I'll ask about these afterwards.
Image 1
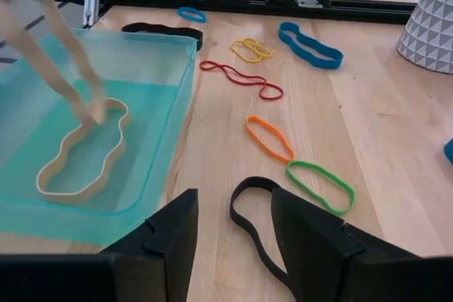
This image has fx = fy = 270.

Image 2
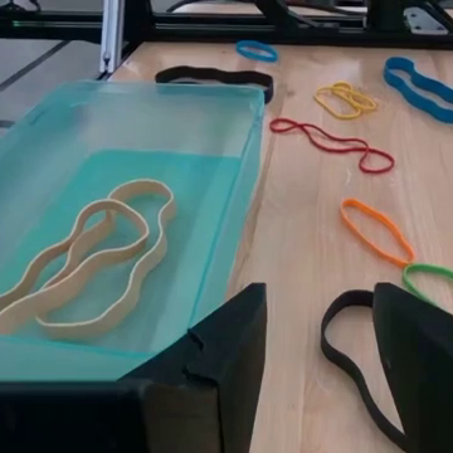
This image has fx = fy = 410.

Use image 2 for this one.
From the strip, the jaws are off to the right as seen in the photo.
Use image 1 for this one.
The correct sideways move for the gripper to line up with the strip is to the right.
